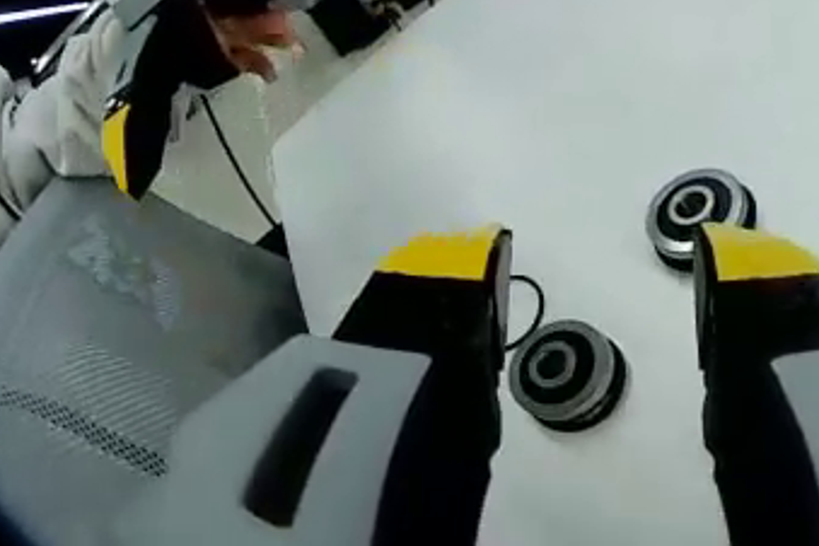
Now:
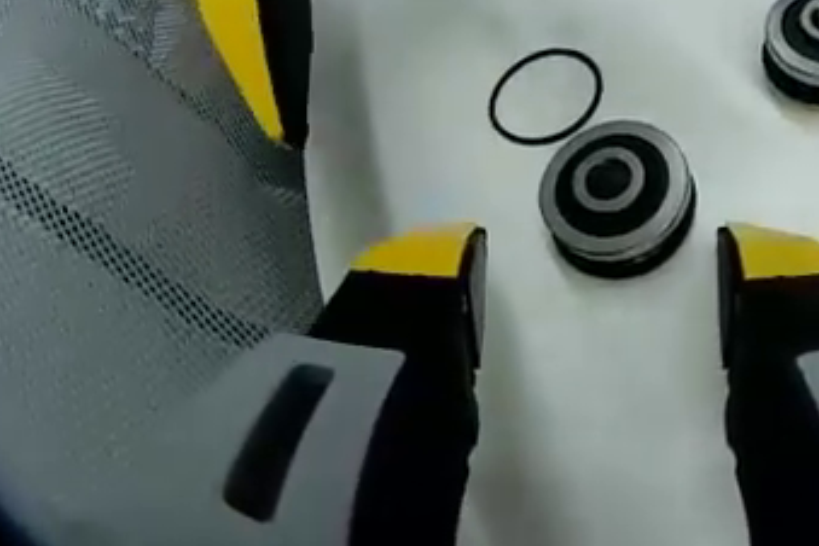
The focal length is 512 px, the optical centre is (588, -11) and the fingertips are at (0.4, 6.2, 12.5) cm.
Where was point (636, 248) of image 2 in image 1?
[583, 407]
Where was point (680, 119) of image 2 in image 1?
[597, 309]
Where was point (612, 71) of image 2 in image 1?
[548, 284]
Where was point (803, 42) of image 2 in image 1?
[674, 230]
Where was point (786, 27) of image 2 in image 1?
[660, 222]
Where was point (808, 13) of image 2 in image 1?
[673, 207]
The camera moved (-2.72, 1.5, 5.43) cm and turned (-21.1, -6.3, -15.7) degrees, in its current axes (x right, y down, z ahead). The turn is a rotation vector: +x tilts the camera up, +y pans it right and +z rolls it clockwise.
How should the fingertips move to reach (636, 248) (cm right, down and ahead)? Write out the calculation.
Same point in image 1: (583, 407)
Lens distortion: too large to triangulate
Depth ≈ 11.4 cm
Right of the camera ≈ 1.2 cm
Down from the camera ≈ 6.4 cm
Offset = (right, down, depth) - fingertips = (1.2, 6.4, 11.4) - (0.4, 6.2, 12.5) = (0.8, 0.2, -1.1) cm
Between the fingers? yes
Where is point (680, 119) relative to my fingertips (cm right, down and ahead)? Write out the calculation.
Same point in image 1: (597, 309)
Lens distortion: too large to triangulate
Depth ≈ 15.7 cm
Right of the camera = (x - centre x) * depth / focal length = (680 - 588) * 15.7 / 512 = 2.8 cm
Down from the camera = (y - centre y) * depth / focal length = (119 - (-11)) * 15.7 / 512 = 4.0 cm
Offset = (right, down, depth) - fingertips = (2.8, 4.0, 15.7) - (0.4, 6.2, 12.5) = (2.4, -2.2, 3.2) cm
Between the fingers? no
